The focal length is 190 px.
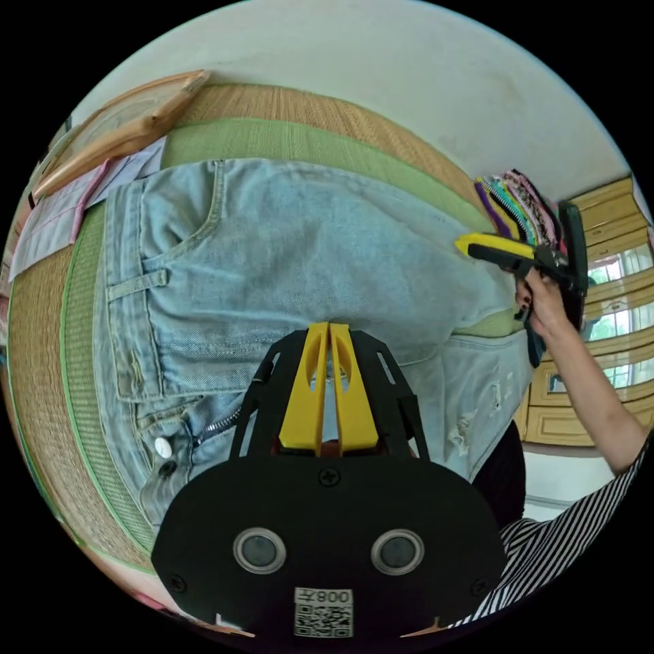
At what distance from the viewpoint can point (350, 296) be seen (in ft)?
0.696

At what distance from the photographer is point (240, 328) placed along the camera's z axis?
161 mm

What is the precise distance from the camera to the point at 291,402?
0.243 feet

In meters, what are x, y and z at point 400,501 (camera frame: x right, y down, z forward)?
(0.020, 0.048, 0.040)

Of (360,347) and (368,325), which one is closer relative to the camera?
(360,347)

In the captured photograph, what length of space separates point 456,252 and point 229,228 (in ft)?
1.347

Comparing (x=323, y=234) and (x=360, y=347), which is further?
(x=323, y=234)

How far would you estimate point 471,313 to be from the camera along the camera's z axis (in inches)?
12.79

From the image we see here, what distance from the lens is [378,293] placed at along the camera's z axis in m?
0.228

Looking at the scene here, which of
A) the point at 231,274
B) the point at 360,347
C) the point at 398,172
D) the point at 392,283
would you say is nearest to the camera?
the point at 360,347

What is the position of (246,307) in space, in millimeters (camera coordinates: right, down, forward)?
(-77, -24, 165)

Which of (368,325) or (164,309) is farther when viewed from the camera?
(368,325)

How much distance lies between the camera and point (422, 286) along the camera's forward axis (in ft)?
0.858

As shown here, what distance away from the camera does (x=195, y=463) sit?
0.125 meters

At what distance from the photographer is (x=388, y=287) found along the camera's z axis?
0.235 meters

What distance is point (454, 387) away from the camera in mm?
279

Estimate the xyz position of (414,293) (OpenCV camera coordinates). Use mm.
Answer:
(118, -56, 252)

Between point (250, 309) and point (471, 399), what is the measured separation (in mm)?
401

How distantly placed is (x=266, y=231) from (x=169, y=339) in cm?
14.1

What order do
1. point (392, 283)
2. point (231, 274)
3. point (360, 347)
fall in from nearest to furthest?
point (360, 347) < point (231, 274) < point (392, 283)

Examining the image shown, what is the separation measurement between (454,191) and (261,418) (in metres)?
0.775

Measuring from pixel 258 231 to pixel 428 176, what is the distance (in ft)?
1.742

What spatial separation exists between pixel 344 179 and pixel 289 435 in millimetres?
332
